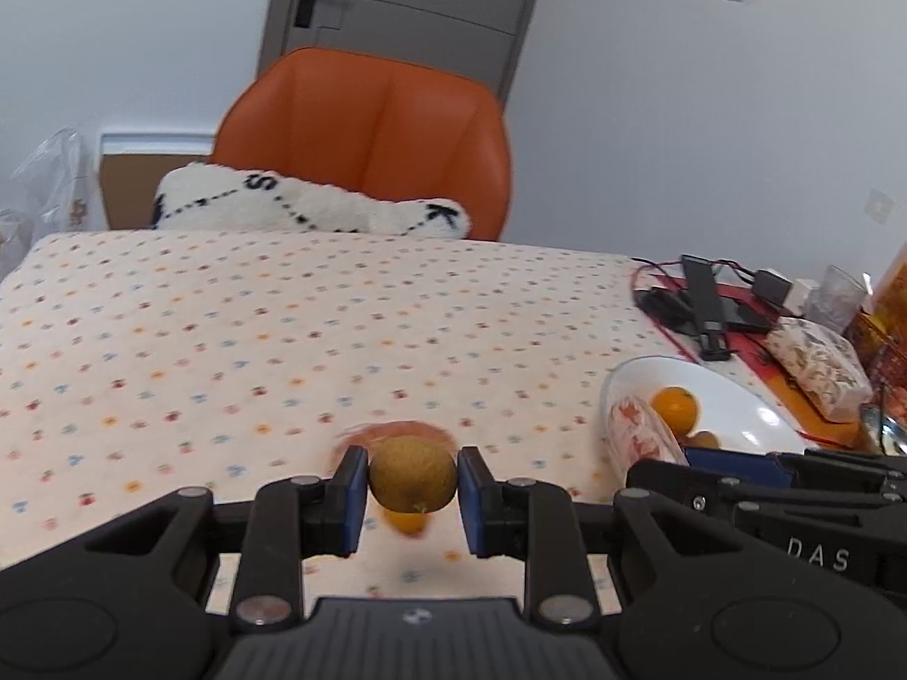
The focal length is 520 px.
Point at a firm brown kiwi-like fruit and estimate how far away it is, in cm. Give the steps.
Position in the image: (412, 475)
Opposite edges: (412, 436), (412, 512)
Size in the image = 512 - 436 = 76 px
Actual size ≈ 2.2 cm
Depth = focal length * actual size / size in the image = 520 * 2.2 / 76 = 15.1 cm
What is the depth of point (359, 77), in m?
0.78
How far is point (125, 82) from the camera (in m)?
1.26
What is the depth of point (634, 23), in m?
1.14
